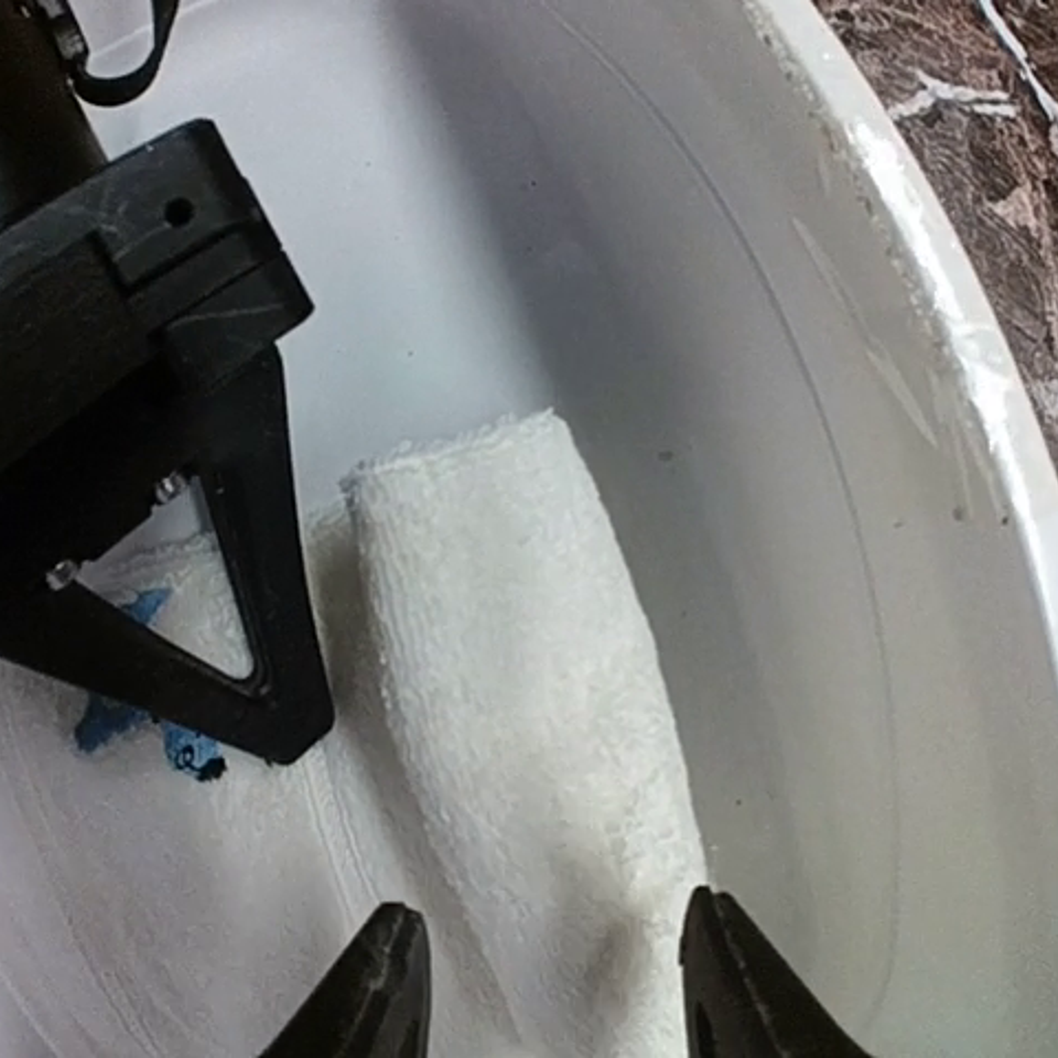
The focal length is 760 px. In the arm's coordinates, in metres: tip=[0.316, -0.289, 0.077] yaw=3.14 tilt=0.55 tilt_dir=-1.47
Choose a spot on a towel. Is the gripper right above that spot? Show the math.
Towel: pixel (497, 783)
Spot straight below the gripper: (563, 892)
Gap right in the picture ≈ -0.010 m
Gap up in the picture ≈ 0.018 m
Picture right, in the arm's axes = (cos(yaw), sin(yaw)) = (cos(3.14), sin(3.14)) = (-1.000, 0.002)
Picture up, in the arm's axes = (-sin(yaw), cos(yaw)) = (-0.002, -1.000)
Move = gap right × picture right + gap up × picture up = -0.010 × (-1.000, 0.002) + 0.018 × (-0.002, -1.000) = (0.010, -0.018) m
New position = tip + move = (0.316, -0.289) + (0.010, -0.018) = (0.326, -0.307) m
Length of the move = √(0.010² + (-0.018)²) = 0.021 m
Lined up (within 0.02 m)? 0.021 ≥ 0.02, so no
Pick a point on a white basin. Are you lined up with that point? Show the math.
White basin: pixel (829, 406)
Spot straight below the gripper: (563, 892)
Gap right in the picture ≈ 0.043 m
Gap up in the picture ≈ 0.074 m
Picture right, in the arm's axes = (cos(yaw), sin(yaw)) = (cos(3.14), sin(3.14)) = (-1.000, 0.002)
Picture up, in the arm's axes = (-sin(yaw), cos(yaw)) = (-0.002, -1.000)
Move = gap right × picture right + gap up × picture up = 0.043 × (-1.000, 0.002) + 0.074 × (-0.002, -1.000) = (-0.043, -0.074) m
New position = tip + move = (0.316, -0.289) + (-0.043, -0.074) = (0.273, -0.363) m
Length of the move = √((-0.043)² + (-0.074)²) = 0.086 m
Lined up (within 0.02 m)? 0.086 ≥ 0.02, so no
